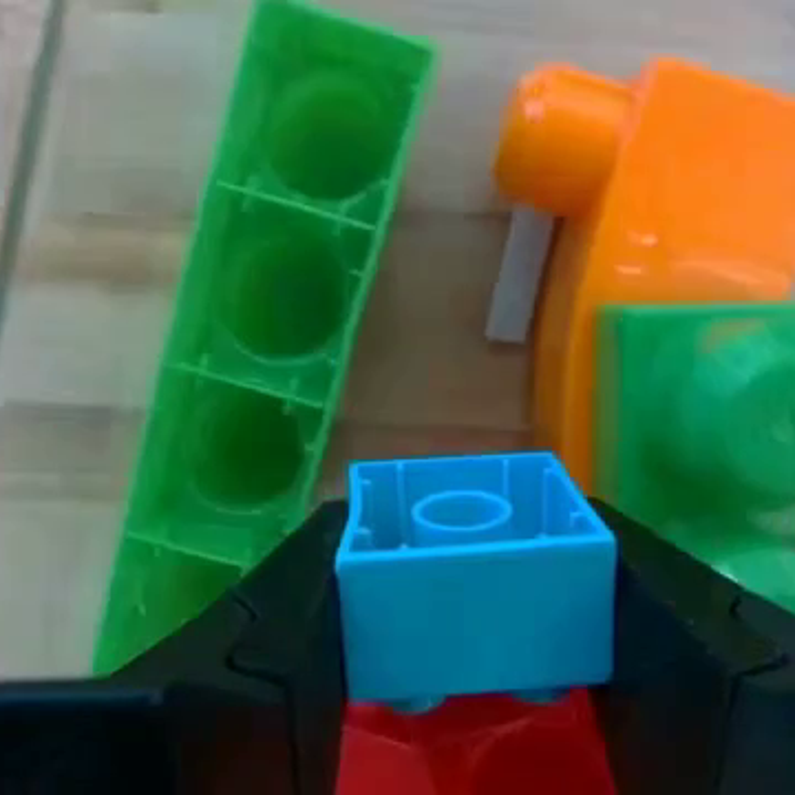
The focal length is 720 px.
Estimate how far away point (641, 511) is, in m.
0.116
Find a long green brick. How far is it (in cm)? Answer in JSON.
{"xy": [263, 332], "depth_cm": 13.0}
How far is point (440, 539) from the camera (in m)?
0.087
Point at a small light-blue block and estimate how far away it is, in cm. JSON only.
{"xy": [475, 577], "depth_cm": 8.0}
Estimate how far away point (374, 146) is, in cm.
12.7
